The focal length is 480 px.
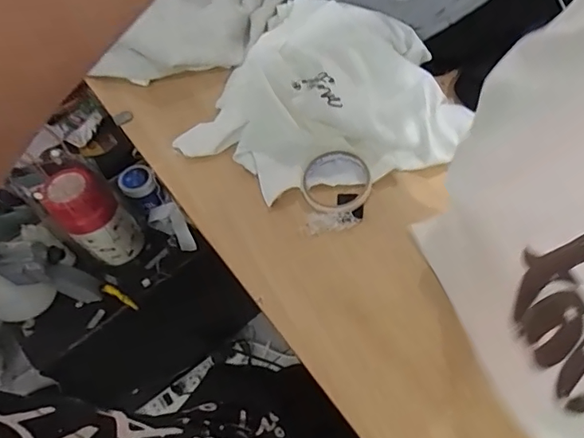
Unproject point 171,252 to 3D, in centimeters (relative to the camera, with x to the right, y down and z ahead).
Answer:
(-22.8, 6.4, 100.1)

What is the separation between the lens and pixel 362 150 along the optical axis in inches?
24.05

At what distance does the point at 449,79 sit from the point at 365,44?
0.147 meters

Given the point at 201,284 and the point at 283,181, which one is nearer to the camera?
the point at 283,181

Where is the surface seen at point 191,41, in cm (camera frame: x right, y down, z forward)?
(-13.1, -24.3, 68.5)

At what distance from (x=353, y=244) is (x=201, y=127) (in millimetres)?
274

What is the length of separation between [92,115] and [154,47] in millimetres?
446

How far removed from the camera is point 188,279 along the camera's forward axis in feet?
3.202

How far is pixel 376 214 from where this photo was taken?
1.859 ft

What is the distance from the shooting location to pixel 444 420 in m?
0.450

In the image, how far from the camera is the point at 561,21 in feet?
1.262

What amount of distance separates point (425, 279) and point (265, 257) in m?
0.186

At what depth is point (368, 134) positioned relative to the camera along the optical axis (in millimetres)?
603

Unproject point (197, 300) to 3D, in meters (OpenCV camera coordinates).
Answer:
(-0.176, 0.159, 0.984)

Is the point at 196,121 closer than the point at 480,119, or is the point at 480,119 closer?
the point at 480,119

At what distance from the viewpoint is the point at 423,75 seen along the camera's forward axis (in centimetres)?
60.8

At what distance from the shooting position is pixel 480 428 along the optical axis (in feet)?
1.436

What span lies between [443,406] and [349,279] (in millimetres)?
166

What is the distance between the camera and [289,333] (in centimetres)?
52.4

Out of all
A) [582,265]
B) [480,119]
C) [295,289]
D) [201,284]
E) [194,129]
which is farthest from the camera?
[201,284]

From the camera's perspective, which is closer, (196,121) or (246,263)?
(246,263)

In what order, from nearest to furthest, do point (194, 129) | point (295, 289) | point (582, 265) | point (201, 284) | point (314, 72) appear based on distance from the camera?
point (582, 265)
point (295, 289)
point (314, 72)
point (194, 129)
point (201, 284)

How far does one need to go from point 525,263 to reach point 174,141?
48.1cm
